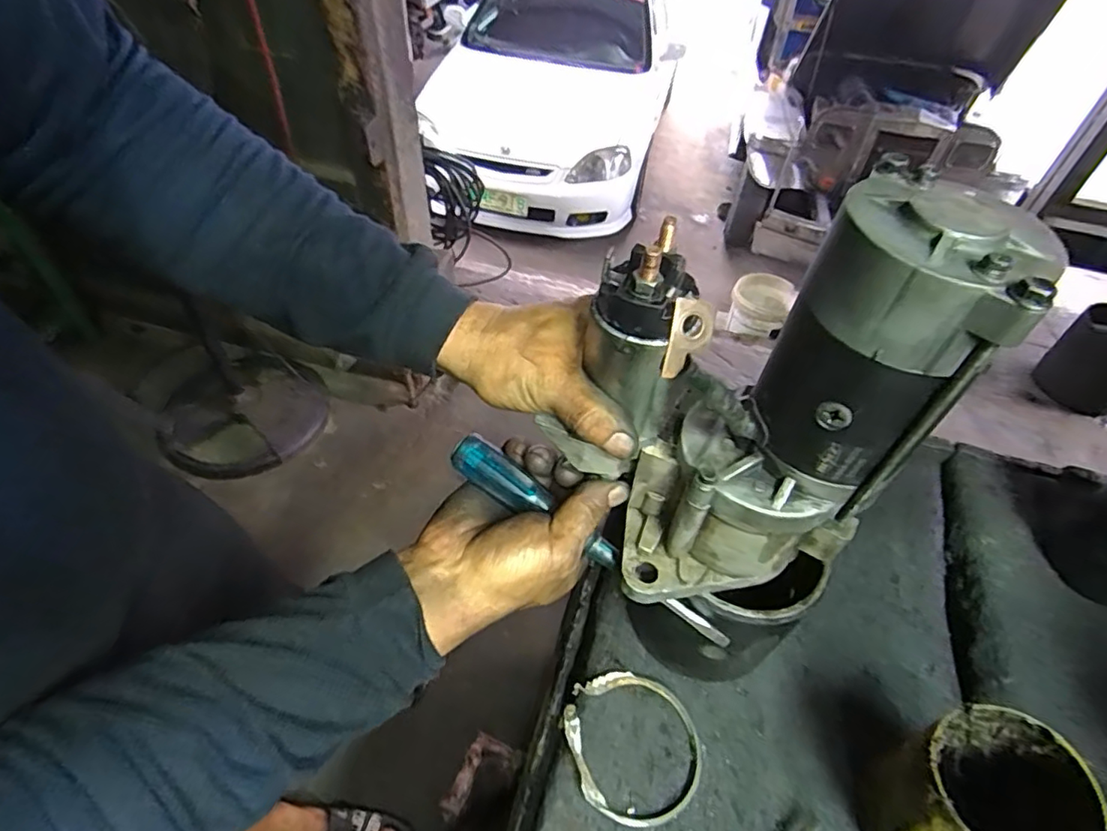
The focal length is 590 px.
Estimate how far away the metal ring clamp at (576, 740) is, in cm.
39.0
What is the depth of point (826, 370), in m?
0.240
